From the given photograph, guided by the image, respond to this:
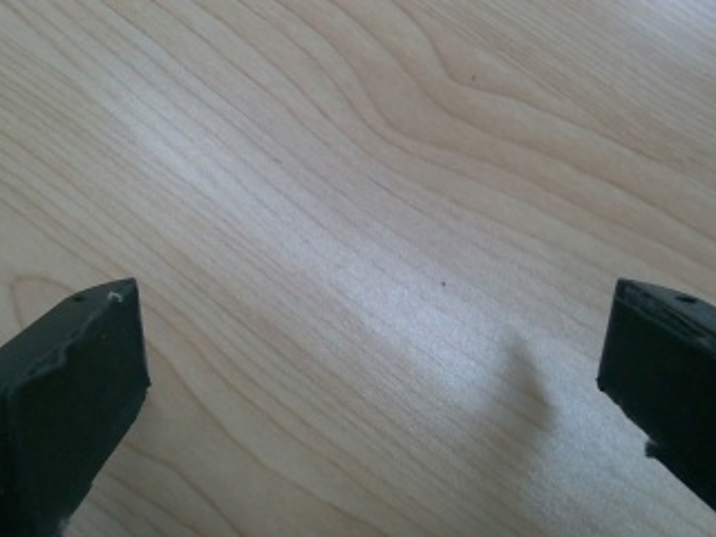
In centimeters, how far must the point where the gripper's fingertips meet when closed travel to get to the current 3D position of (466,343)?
2.7

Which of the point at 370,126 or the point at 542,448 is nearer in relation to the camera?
the point at 542,448

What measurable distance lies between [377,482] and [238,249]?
6.4cm

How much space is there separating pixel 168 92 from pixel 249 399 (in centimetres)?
8.8

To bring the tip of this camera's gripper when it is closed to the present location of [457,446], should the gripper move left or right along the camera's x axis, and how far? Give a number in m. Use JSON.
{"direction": "right", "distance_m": 0.020}

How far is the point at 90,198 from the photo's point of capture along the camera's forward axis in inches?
4.82

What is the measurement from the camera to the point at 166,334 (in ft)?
0.37

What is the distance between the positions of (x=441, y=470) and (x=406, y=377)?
0.85 inches

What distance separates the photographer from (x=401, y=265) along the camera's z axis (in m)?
0.12

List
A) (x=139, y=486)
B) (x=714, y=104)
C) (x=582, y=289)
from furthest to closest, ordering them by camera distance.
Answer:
(x=714, y=104)
(x=582, y=289)
(x=139, y=486)

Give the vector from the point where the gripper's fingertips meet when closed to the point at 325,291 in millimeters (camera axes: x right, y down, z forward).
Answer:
(-10, -1, 7)

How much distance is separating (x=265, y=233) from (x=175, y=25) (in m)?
0.07

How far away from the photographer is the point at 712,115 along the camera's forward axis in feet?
0.48

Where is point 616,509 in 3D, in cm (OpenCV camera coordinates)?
(5.6, 5.3, 11.0)

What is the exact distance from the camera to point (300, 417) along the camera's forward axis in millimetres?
110

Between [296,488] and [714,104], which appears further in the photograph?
[714,104]

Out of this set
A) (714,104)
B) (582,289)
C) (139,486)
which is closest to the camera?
(139,486)

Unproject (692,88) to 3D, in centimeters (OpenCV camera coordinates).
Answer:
(9.8, -5.3, 14.8)

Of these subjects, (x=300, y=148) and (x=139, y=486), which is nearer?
(x=139, y=486)

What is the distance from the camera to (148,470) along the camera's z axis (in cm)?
10.4

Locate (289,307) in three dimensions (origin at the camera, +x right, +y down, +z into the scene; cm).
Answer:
(-1.7, 0.9, 11.8)

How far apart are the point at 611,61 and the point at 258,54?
0.345 ft

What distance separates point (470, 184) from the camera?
13.2 cm

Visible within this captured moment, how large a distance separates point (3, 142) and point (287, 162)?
7.8cm

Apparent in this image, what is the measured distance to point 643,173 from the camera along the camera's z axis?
13.7 cm

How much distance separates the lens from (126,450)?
105mm

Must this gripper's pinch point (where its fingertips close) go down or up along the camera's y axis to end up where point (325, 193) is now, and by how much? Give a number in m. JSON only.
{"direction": "up", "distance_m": 0.026}
